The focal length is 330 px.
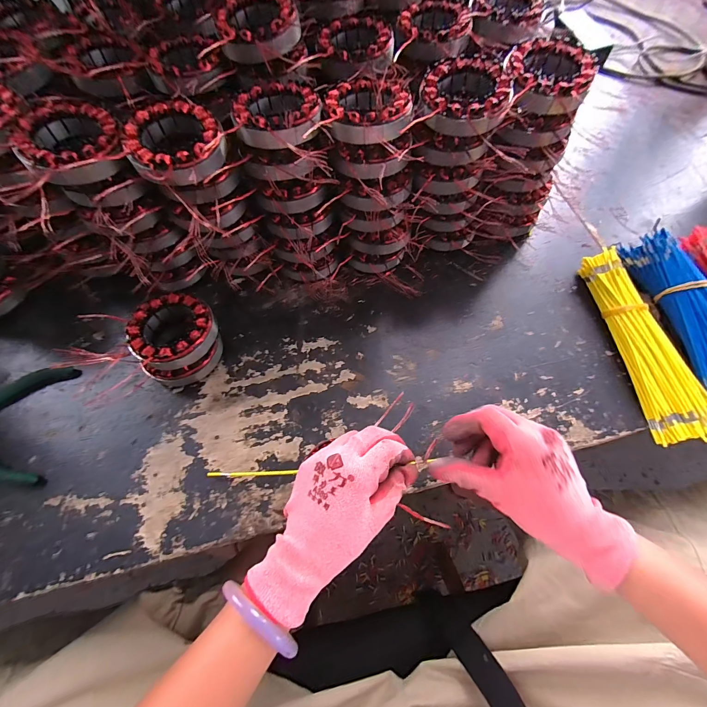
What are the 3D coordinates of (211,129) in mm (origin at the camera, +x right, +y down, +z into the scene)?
(-132, -208, 305)

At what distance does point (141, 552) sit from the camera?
0.31 m

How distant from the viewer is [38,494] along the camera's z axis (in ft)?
1.08

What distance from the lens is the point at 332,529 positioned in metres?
0.24

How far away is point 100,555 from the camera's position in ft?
1.00

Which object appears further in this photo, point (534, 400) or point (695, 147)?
point (695, 147)

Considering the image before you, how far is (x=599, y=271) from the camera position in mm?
418

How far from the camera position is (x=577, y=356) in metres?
0.40

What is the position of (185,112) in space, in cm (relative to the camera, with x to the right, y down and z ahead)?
(-16.1, -23.0, 31.4)

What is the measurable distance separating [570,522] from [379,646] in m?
0.64

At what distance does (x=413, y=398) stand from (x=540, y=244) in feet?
1.00

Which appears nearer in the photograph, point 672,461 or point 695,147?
point 695,147

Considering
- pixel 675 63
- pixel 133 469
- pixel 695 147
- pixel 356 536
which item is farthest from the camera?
pixel 675 63

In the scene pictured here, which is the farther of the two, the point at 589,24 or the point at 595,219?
the point at 589,24

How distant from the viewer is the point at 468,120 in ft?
1.02

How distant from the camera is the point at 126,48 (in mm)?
381

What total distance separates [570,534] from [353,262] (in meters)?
0.36

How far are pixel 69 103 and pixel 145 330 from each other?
0.22 m

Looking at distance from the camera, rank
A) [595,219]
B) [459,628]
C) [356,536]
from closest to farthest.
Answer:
1. [356,536]
2. [459,628]
3. [595,219]

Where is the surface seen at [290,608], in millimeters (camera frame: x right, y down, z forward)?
(-44, 177, 229)

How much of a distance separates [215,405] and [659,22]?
124.6cm

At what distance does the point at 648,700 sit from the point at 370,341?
0.42 meters

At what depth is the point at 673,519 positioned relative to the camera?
0.39m
